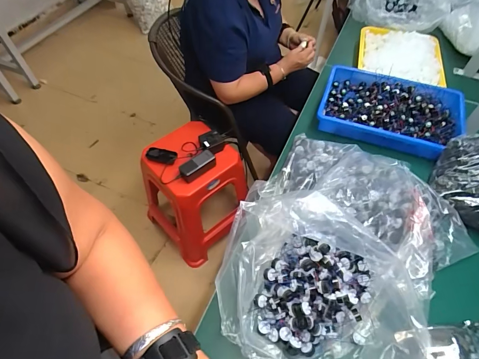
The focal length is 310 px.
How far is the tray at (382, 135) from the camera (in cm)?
86.1
